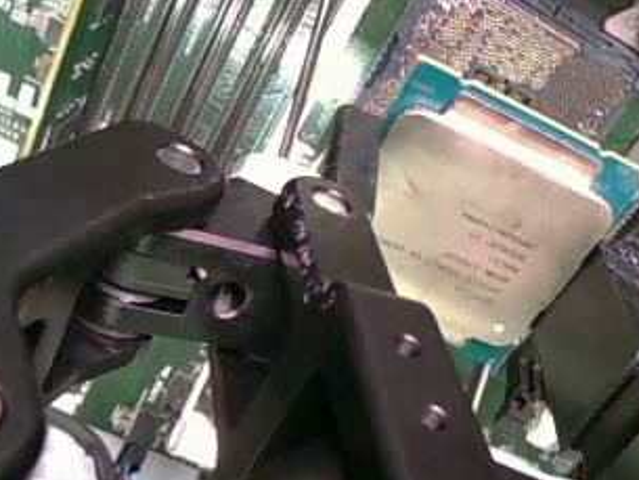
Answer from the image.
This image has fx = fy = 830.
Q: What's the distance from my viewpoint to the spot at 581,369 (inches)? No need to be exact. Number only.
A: 5
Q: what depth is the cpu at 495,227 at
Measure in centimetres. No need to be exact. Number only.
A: 14
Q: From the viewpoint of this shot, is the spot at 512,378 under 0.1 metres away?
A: No.
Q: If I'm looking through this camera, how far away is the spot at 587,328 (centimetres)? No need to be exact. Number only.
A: 14
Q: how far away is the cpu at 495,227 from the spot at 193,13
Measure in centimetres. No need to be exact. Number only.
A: 8
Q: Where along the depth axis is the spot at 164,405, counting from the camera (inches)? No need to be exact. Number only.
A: 10
